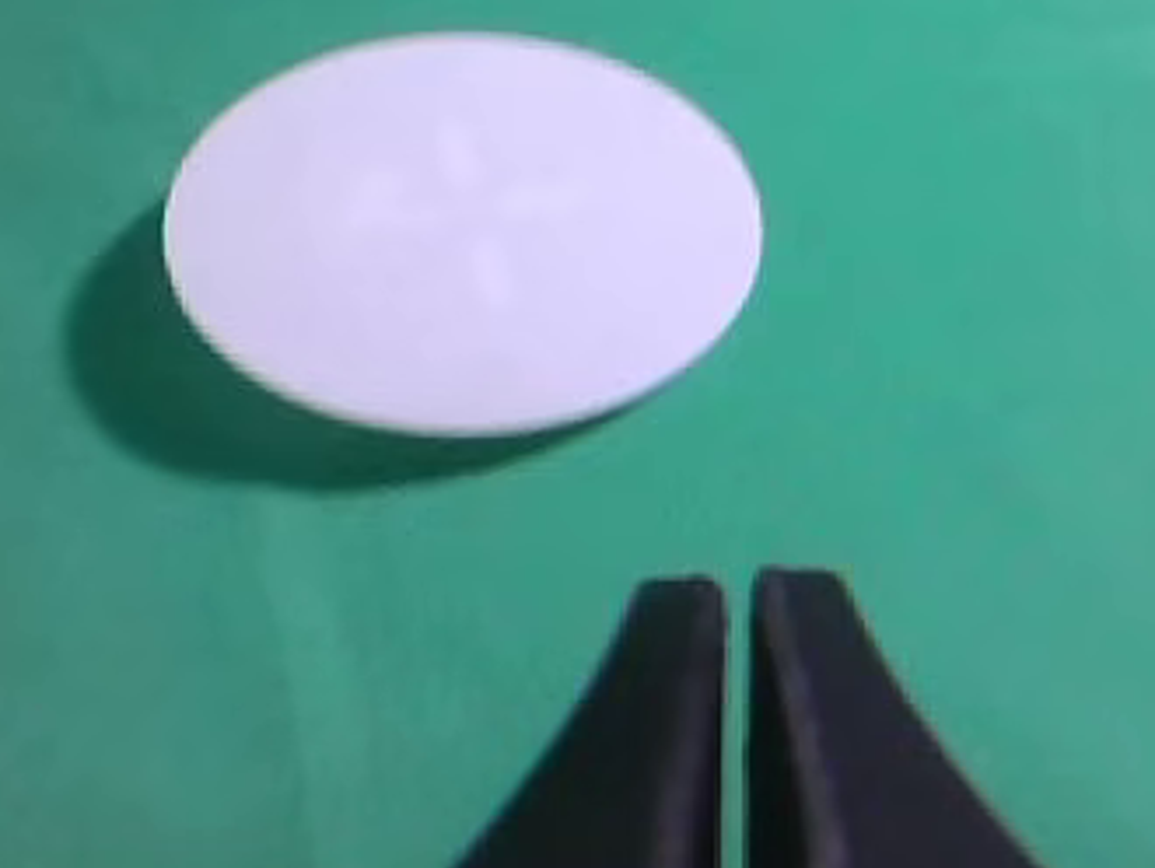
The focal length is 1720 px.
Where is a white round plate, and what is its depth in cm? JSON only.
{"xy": [446, 232], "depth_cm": 34.2}
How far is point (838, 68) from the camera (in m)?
0.39
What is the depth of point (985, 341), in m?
0.32
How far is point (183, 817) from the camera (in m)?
0.26
